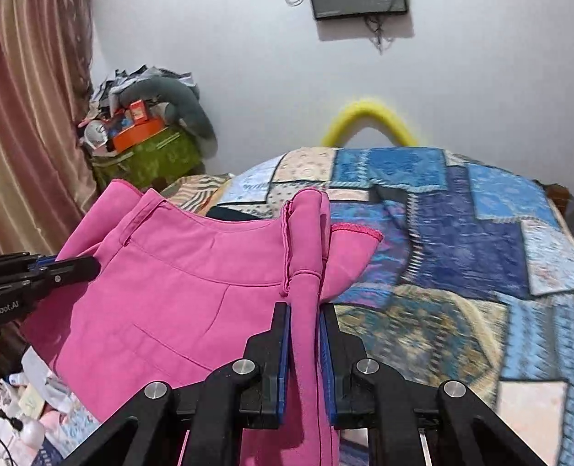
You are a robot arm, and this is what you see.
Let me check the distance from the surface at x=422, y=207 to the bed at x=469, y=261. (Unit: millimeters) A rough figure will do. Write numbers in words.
one hundred forty millimetres
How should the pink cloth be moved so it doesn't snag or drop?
Keep a firm hold on the bunched fabric and lift it slowly, letting the rest hang freely.
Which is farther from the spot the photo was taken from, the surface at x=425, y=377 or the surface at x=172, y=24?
the surface at x=172, y=24
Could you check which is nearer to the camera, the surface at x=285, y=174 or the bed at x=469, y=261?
the bed at x=469, y=261
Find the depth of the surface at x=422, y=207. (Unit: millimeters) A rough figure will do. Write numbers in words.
four hundred seventy-eight millimetres
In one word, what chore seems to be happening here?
Laundry
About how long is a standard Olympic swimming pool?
An Olympic swimming pool is 50 metres long.
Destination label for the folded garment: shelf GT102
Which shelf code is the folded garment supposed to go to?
The folded garment should go to shelf GT102.
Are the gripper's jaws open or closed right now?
They are nearly closed, pinching a fold of fabric between them.
